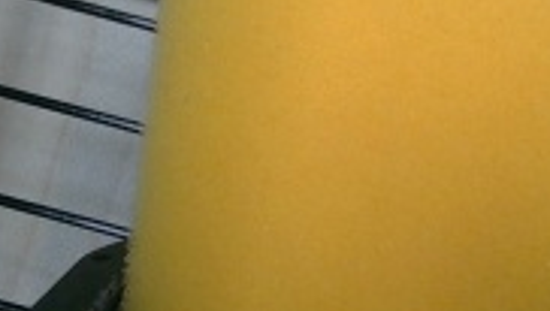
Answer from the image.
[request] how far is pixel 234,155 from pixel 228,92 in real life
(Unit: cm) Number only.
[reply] 0.7
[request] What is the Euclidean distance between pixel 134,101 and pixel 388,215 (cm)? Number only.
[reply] 9.4
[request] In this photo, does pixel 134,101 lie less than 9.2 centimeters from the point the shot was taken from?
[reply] No.
